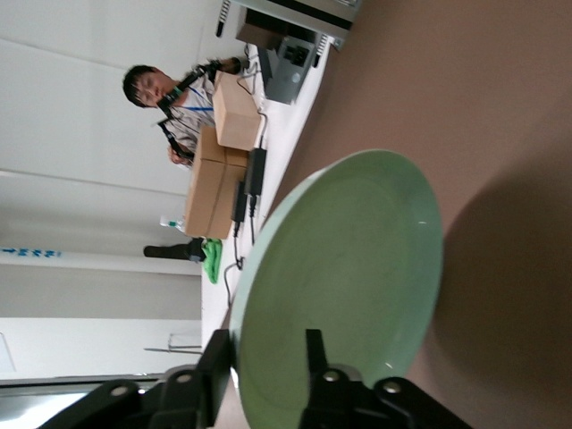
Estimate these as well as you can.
The green plate at pixel x=344, y=259 has a depth from the camera of 20.9 cm.
The side of the gripper that the green plate at pixel x=344, y=259 is on is the right.
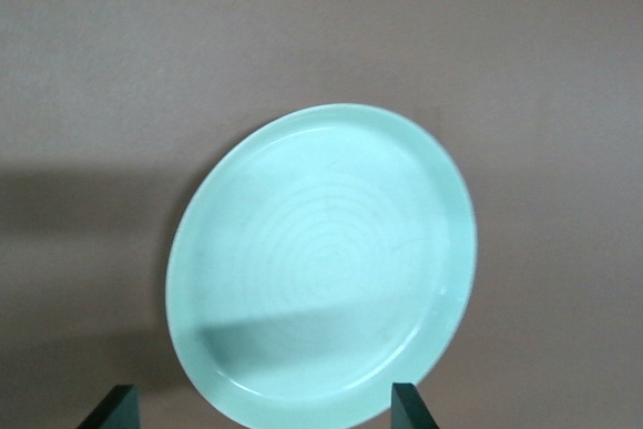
The green plate at pixel x=322, y=267 has a depth from the camera of 24.6 cm.
The side of the gripper that the green plate at pixel x=322, y=267 is on is the right.
